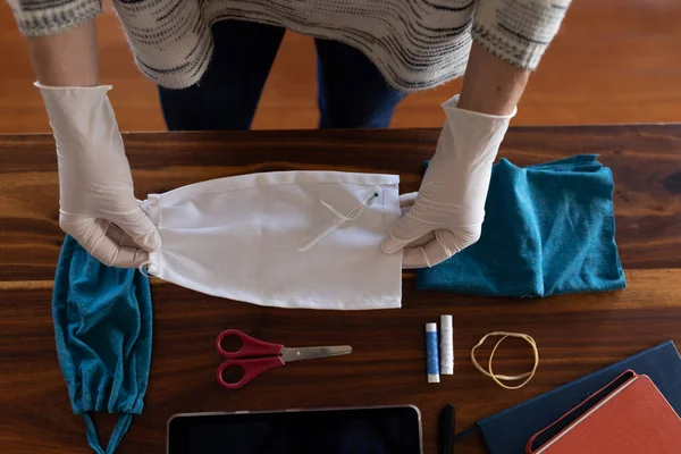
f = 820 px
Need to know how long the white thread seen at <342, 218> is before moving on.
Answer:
Maybe 3.9 inches.
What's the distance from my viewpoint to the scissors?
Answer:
It's roughly 30.9 inches from the lens.
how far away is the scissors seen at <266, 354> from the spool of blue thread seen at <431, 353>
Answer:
Around 6.2 inches, point to point.
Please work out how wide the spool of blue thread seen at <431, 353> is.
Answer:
0.4 inches, roughly.
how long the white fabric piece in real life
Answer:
Estimated 9.3 inches.
